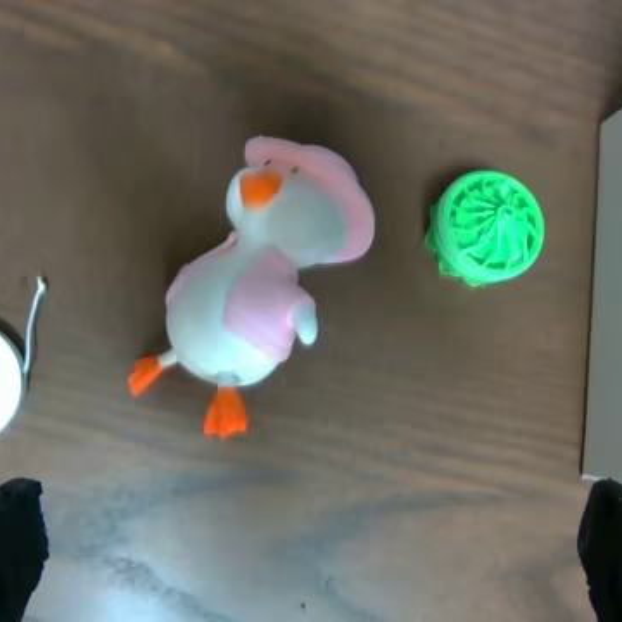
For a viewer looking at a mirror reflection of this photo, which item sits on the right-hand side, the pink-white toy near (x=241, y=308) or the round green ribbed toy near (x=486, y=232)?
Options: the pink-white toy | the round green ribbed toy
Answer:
the pink-white toy
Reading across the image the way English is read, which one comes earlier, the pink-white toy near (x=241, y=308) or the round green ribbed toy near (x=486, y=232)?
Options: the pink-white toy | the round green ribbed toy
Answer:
the pink-white toy
